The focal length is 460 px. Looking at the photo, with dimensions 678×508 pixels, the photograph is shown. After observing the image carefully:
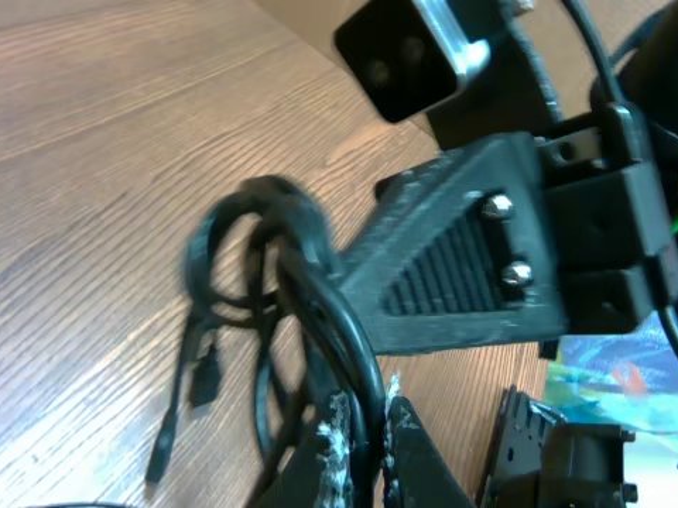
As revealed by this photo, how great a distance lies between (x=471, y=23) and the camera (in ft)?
0.480

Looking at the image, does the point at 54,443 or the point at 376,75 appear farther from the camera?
the point at 54,443

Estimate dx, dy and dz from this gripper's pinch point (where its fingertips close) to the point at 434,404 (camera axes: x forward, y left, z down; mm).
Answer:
(412, -100, 135)

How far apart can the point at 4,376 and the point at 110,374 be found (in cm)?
7.0

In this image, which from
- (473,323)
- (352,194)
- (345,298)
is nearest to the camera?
(345,298)

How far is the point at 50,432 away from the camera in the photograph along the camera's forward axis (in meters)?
0.357

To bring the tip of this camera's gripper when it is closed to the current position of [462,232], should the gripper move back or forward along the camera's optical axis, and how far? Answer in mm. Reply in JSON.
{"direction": "forward", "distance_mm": 32}

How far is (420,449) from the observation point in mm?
68

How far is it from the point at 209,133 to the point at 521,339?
558 mm

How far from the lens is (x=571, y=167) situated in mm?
138

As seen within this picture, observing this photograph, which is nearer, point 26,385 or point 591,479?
point 591,479

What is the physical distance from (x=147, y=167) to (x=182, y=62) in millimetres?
217

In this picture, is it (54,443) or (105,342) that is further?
(105,342)

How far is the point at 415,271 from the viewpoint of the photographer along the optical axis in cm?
11.8

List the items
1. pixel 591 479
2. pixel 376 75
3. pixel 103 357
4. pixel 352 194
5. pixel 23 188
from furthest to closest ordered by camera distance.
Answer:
pixel 352 194
pixel 23 188
pixel 103 357
pixel 591 479
pixel 376 75

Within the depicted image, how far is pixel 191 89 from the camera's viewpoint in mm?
645

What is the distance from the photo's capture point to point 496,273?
13.3cm

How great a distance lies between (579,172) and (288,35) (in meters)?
0.808

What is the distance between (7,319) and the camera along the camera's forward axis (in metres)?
0.390

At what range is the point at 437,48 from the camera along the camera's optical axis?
0.149 meters

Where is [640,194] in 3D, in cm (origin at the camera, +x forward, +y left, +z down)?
(12.6, -8.8, -1.8)

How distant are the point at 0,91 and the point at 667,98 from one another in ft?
1.998

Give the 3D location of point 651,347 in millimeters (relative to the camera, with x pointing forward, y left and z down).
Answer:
(895, -649, 195)

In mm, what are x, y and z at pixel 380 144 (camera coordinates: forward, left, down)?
(762, -71, -182)

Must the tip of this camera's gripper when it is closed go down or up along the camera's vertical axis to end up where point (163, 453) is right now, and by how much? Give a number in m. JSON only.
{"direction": "down", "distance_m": 0.126}

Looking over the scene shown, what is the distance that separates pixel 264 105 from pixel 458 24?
1.910 ft

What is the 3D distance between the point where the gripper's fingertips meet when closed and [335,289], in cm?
2.8
